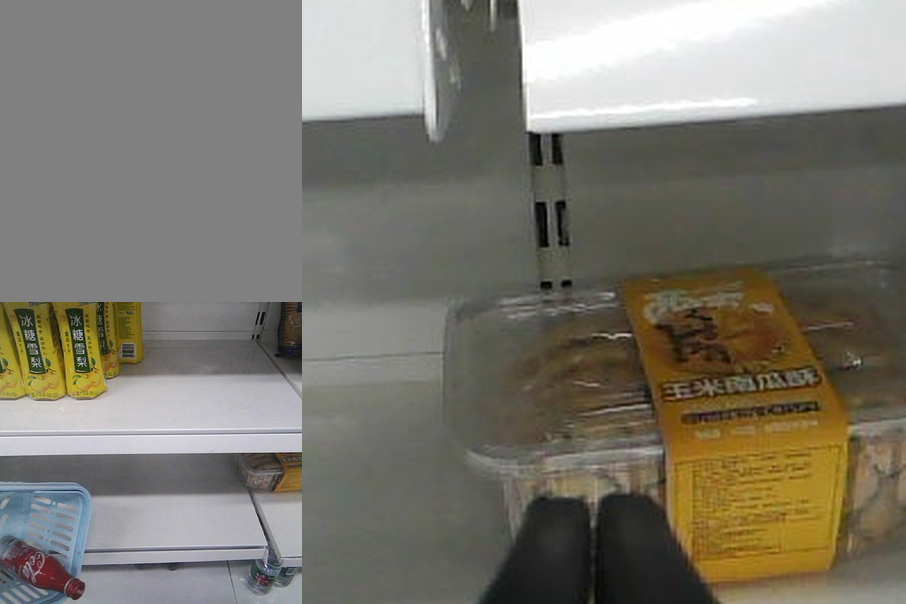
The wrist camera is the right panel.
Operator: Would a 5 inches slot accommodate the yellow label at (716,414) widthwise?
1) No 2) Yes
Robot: 2
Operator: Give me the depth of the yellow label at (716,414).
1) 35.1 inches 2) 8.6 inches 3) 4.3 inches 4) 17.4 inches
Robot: 4
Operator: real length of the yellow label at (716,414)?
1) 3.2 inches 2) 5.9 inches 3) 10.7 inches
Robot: 2
